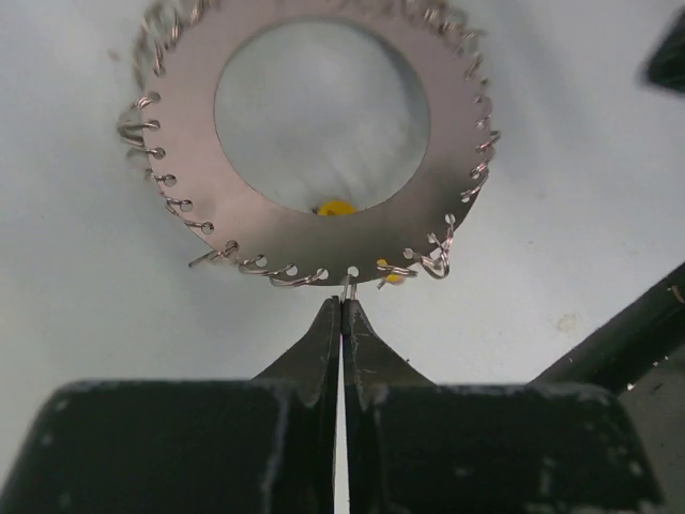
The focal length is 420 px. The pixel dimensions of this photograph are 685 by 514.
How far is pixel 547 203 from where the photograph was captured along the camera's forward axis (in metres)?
0.22

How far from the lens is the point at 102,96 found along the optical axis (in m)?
0.17

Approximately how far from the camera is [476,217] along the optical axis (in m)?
0.21

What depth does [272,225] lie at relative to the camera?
0.18m

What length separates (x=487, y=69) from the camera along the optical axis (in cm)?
20.3

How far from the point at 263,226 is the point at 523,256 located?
0.445 ft

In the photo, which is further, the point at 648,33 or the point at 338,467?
the point at 648,33

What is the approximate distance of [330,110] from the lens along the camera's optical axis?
19.1 cm

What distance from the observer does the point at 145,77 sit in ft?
0.58

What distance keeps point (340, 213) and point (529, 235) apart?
0.10 metres

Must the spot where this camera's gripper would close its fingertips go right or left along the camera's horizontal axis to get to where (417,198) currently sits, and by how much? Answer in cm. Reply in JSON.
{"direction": "right", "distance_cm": 3.4}

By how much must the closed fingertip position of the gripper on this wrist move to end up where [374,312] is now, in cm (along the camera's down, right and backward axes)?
(0.8, 1.6, -5.9)

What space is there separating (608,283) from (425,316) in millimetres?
109

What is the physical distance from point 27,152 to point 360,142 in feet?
0.46

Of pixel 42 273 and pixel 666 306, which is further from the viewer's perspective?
pixel 666 306

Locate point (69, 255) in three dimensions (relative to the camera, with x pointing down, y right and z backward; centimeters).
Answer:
(-0.2, -12.0, -17.9)

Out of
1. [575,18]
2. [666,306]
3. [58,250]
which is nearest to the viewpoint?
[58,250]

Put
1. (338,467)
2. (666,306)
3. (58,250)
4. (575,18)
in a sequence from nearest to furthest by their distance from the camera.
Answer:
(338,467) < (58,250) < (575,18) < (666,306)

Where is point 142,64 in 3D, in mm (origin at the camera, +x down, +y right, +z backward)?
(-82, -86, -175)

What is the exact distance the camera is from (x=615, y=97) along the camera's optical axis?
0.714 feet

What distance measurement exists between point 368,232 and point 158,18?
12.6 centimetres

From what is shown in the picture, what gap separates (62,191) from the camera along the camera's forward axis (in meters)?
0.18

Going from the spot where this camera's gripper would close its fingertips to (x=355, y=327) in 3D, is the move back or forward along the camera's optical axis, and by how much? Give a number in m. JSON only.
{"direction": "back", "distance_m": 0.035}

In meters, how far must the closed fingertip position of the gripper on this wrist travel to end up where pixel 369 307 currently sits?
0.06

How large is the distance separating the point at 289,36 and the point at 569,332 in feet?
0.69

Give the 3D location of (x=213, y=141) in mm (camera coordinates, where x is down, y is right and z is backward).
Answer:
(-50, -57, -178)

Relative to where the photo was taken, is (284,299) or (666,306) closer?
(284,299)
